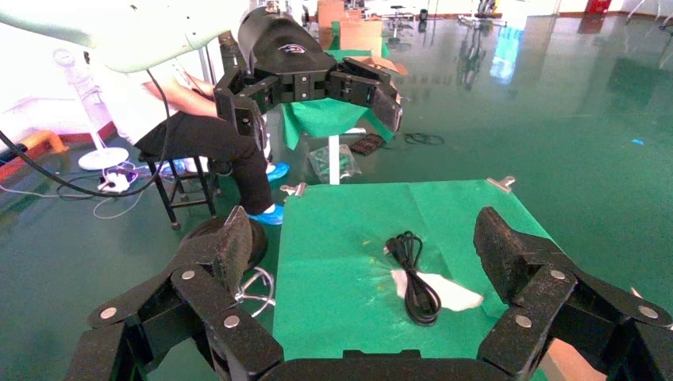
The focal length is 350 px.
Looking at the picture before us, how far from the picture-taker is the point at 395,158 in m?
2.382

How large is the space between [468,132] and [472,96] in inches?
32.99

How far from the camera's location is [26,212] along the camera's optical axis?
6.522ft

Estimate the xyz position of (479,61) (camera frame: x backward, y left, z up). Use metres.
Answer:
(-4.210, -1.724, 1.626)

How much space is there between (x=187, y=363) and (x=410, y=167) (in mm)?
1664

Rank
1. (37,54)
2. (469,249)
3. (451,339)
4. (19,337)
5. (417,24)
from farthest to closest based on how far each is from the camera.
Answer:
(417,24), (37,54), (19,337), (469,249), (451,339)

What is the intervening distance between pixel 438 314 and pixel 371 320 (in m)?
0.118

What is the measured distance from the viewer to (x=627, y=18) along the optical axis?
6.131m

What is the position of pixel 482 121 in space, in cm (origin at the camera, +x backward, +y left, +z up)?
(-288.4, -120.5, 60.7)

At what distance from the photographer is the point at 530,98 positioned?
3322mm

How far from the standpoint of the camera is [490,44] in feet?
15.629

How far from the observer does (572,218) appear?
1.875m

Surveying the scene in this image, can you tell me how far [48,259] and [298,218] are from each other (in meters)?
1.597

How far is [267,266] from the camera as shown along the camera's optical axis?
148.7cm

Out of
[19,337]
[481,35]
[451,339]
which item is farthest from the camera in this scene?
[481,35]

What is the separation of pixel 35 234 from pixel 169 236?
734mm

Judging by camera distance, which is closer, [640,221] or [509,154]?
[640,221]

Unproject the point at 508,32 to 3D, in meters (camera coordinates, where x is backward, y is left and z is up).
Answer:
(-5.257, -2.596, 2.474)

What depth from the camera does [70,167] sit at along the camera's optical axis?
2288mm

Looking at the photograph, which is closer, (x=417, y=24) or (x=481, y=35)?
(x=481, y=35)

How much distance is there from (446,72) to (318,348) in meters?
3.934

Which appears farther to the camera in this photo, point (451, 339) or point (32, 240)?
point (32, 240)

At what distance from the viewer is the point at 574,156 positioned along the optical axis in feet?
7.956
